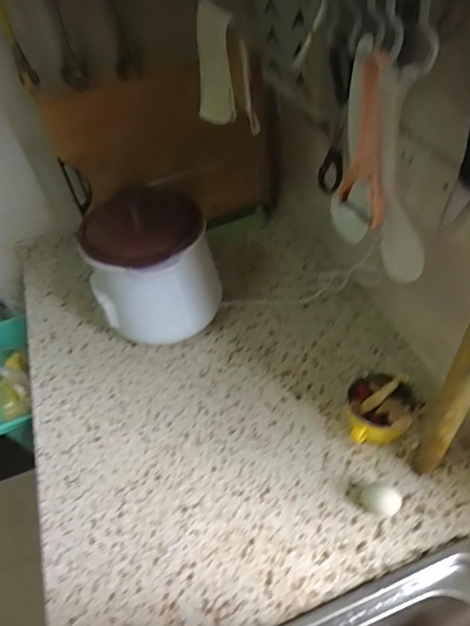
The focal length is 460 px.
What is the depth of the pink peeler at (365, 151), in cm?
40.9
